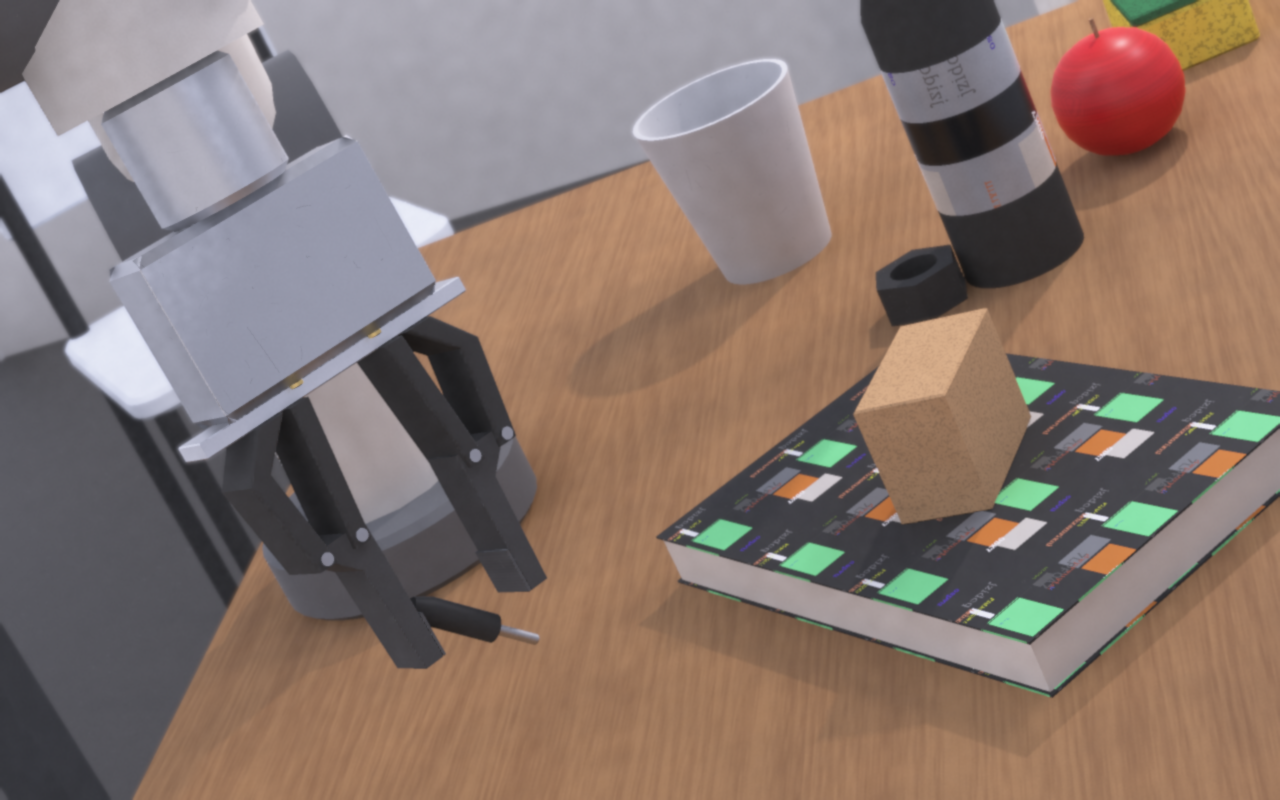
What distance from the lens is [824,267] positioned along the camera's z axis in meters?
1.247

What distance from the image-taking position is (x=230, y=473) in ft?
2.619

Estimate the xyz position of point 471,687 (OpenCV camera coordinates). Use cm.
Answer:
(-7.0, 12.0, 100.3)

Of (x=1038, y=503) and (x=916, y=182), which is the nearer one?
(x=1038, y=503)

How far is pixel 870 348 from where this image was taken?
1.134 m

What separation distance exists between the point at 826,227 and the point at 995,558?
0.434 m

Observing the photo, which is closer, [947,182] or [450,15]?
[947,182]

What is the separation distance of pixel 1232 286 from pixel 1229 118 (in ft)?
0.625

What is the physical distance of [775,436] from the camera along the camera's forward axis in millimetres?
1093

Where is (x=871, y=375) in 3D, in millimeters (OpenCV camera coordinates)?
(101, -11, 1048)

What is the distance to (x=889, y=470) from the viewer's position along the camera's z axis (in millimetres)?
906

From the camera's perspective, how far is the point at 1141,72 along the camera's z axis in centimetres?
117.1

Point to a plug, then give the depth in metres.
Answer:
[468, 621], 0.829 metres

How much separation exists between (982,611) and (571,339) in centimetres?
50.8

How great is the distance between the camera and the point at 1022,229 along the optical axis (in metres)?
1.116

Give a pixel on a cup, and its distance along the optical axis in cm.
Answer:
[740,169], 123.0 cm

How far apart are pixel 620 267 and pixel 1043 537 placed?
1.805 feet

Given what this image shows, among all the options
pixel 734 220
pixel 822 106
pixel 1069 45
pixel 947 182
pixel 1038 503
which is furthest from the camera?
pixel 822 106

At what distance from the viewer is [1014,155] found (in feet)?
3.621
